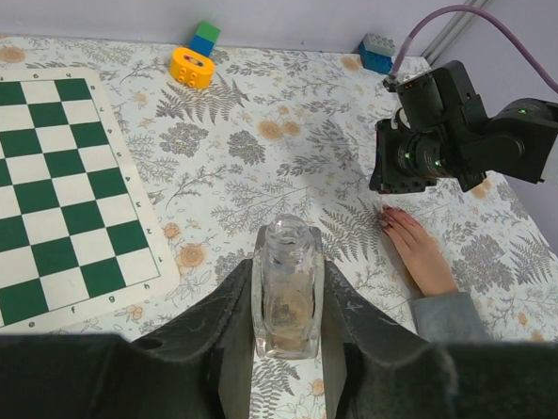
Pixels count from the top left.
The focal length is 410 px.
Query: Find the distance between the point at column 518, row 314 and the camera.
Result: 642 millimeters
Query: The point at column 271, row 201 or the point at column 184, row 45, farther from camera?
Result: the point at column 184, row 45
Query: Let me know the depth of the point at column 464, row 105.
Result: 402 millimeters
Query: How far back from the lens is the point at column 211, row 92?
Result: 626 millimeters
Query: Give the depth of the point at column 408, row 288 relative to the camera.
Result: 582 millimeters
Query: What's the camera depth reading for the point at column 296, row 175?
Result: 609 millimeters
